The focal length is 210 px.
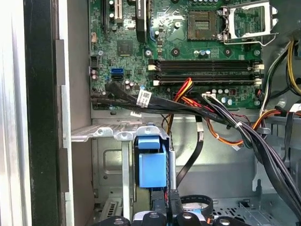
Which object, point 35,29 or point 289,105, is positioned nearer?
point 35,29

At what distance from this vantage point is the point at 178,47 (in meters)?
0.303

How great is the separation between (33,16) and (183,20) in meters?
0.213

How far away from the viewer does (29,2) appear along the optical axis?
0.464ft

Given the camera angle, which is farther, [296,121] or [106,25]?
[106,25]

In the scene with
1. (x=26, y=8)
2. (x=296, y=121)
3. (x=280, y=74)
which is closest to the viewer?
(x=26, y=8)

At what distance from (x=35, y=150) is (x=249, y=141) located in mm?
213

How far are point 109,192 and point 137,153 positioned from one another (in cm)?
18.1

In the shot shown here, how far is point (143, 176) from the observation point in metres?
0.164

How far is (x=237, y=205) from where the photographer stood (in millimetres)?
322

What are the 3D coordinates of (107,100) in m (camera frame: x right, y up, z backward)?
(-0.051, 0.015, -0.255)

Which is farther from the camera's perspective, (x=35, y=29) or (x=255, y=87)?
(x=255, y=87)

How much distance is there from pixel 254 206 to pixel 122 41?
313mm

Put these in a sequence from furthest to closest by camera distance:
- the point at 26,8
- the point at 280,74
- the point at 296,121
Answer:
1. the point at 280,74
2. the point at 296,121
3. the point at 26,8

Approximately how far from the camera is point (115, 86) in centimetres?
25.0

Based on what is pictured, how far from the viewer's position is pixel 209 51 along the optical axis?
0.975 feet

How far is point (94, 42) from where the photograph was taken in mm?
295

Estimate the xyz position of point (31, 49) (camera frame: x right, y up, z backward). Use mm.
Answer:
(-79, 42, -142)

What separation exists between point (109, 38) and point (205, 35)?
135mm

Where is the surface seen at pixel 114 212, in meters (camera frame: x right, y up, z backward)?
(-0.046, -0.129, -0.275)

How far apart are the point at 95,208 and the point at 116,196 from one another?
0.034 meters

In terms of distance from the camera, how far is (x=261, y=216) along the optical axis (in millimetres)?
293

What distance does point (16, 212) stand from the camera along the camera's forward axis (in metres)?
0.319
